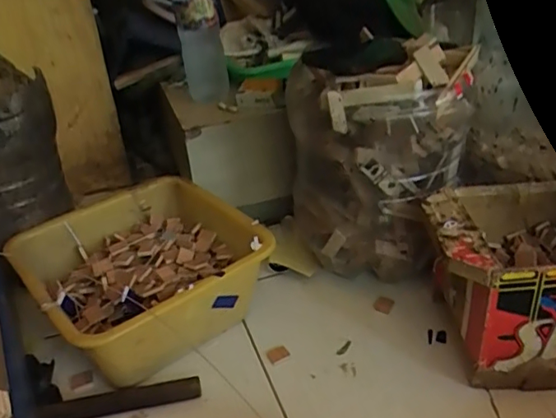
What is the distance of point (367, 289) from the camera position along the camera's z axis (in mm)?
759

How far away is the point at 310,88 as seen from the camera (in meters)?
0.762

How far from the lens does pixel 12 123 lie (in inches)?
26.20

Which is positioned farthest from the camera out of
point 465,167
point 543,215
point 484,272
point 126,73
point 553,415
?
point 126,73

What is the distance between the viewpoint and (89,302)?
687mm

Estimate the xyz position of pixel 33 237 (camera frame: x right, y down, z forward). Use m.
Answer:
(-0.323, 0.037, 0.714)

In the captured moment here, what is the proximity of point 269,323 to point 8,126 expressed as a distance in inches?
16.27

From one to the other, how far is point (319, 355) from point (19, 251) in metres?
0.413

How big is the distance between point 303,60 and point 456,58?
0.666 feet

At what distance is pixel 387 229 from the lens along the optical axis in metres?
0.722

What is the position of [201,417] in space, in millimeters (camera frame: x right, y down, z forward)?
(-87, 239, 620)

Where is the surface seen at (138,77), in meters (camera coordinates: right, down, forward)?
(-0.253, -0.238, 0.983)

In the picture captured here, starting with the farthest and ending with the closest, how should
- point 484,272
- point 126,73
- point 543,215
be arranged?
point 126,73
point 543,215
point 484,272

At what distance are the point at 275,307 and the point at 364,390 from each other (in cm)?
17.6

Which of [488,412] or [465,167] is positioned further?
[465,167]

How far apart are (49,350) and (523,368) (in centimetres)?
55.8

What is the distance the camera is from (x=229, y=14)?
124.1 centimetres

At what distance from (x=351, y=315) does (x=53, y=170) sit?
44.8 cm

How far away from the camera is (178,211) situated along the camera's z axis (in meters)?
0.809

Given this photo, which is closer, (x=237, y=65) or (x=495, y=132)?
(x=495, y=132)

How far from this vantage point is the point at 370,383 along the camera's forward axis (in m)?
0.637

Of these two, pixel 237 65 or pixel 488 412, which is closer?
pixel 488 412

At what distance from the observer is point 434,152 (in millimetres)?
652
